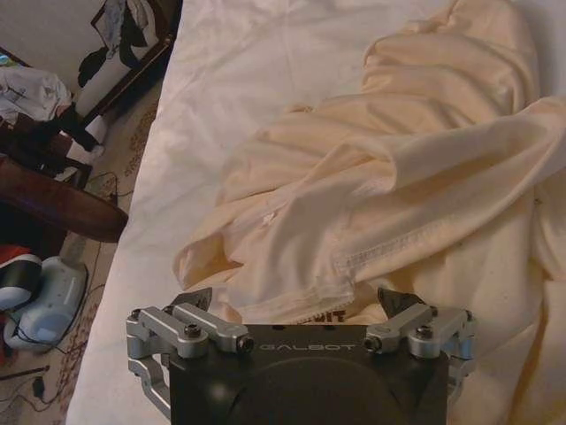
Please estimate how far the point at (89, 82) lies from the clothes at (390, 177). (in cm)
about 368.4 cm

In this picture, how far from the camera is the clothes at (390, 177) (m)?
about 0.195 m

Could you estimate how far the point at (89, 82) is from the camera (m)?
about 3.177 m

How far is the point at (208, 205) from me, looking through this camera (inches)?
about 19.1 in

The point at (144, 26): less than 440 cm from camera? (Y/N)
Y

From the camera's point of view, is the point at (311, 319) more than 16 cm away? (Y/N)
Y

